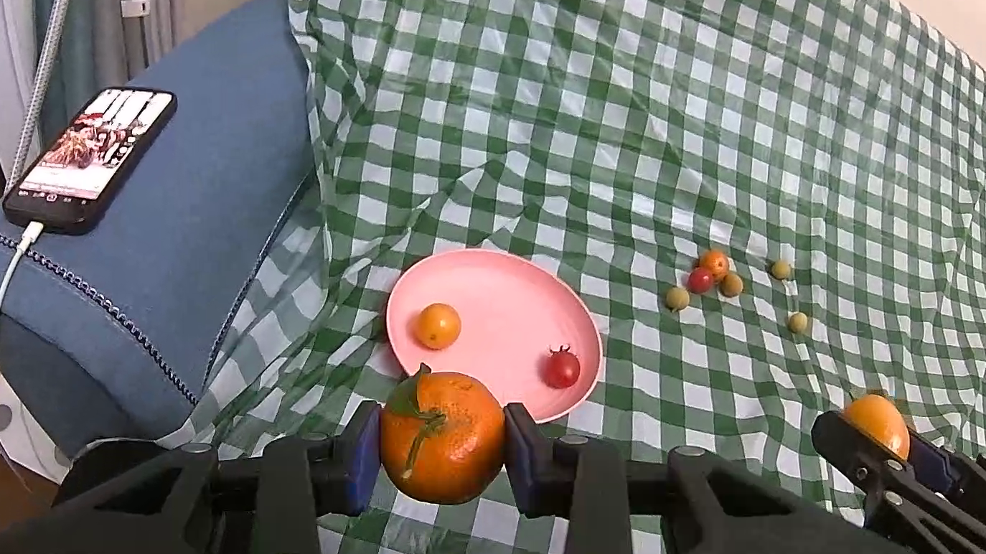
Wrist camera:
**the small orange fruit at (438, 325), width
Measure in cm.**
The small orange fruit at (438, 325): about 3.8 centimetres.

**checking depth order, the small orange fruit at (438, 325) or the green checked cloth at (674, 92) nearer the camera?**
The small orange fruit is nearer.

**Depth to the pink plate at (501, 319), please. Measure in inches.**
19.9 inches.

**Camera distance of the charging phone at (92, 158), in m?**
Roughly 0.300 metres.

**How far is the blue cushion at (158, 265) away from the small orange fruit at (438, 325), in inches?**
~9.1 inches

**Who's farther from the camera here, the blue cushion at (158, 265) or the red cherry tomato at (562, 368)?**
I'd go with the red cherry tomato.

